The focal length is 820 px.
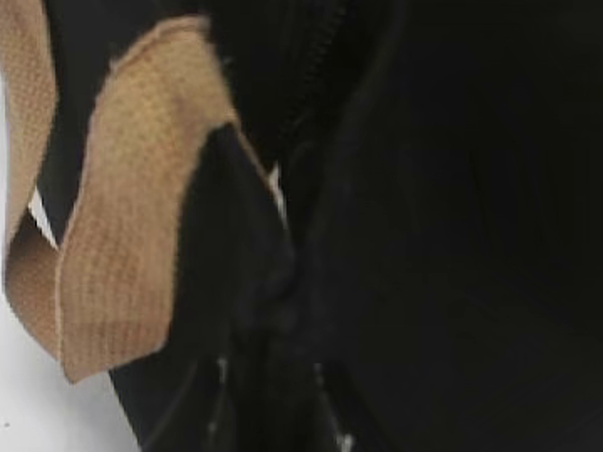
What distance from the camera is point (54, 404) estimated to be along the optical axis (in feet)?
0.928

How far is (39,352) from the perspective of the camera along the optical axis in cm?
29.6

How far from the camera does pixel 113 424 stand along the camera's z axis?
0.274m

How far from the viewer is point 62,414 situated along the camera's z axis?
0.919 feet

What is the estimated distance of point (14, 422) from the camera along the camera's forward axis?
28.1 cm

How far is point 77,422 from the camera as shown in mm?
277

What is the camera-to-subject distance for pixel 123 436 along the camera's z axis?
27.1cm
